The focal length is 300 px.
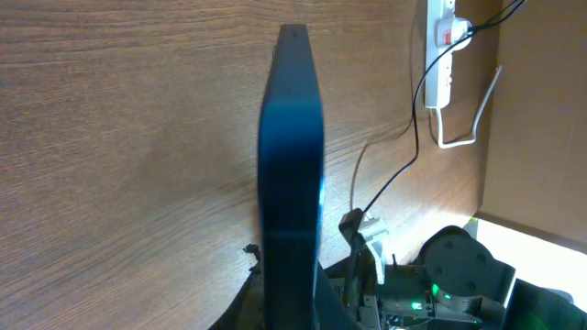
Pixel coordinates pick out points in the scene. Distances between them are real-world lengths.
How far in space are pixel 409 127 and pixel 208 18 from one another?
0.402m

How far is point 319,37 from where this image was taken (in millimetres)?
360

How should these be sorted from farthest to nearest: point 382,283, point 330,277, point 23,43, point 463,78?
1. point 463,78
2. point 330,277
3. point 382,283
4. point 23,43

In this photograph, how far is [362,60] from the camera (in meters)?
0.421

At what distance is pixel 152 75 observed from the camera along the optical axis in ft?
0.803

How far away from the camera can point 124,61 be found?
23.0 cm

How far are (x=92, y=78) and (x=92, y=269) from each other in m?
0.151

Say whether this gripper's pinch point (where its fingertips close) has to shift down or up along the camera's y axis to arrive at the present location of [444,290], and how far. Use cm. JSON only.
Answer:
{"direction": "down", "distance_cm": 7.6}

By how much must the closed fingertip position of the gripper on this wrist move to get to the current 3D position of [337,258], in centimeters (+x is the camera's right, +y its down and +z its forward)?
(6.9, 11.0, 36.7)

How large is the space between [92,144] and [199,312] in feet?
0.652

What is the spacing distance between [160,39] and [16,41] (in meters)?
0.090

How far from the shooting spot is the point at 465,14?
2.048 ft

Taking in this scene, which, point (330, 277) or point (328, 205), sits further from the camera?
point (328, 205)

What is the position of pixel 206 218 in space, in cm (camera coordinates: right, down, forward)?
(-8.7, 5.3, 29.9)

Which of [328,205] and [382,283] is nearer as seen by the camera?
[382,283]

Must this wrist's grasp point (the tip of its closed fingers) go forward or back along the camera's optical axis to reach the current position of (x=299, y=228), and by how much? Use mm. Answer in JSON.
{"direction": "back", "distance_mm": 40}

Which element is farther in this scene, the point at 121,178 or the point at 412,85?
the point at 412,85

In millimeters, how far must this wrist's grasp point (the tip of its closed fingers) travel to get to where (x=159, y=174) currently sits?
205

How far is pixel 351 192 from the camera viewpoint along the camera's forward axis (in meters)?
0.457

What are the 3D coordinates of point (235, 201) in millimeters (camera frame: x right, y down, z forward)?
(-63, 38, 318)

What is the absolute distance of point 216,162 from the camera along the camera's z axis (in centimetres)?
29.7

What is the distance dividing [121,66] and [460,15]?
654 mm

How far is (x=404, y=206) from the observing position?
1.914 ft

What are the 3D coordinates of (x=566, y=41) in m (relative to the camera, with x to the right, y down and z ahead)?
(0.640, -0.292, 0.694)

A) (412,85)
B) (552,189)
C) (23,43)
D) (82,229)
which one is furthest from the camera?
(552,189)

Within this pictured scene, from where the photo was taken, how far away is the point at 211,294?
0.317 metres

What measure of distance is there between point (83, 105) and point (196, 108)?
87 millimetres
